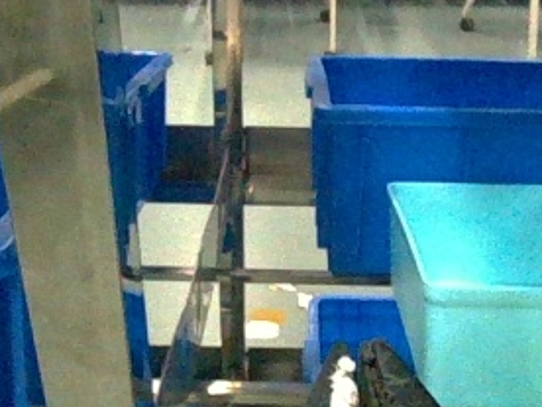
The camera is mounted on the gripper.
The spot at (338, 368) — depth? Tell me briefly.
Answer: The camera is 95 mm from the spot at (338, 368).
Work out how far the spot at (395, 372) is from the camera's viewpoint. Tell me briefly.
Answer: Maybe 90 mm.
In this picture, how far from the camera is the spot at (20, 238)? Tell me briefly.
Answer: Approximately 287 mm.
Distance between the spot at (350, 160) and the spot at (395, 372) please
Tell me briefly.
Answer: Close to 676 mm.
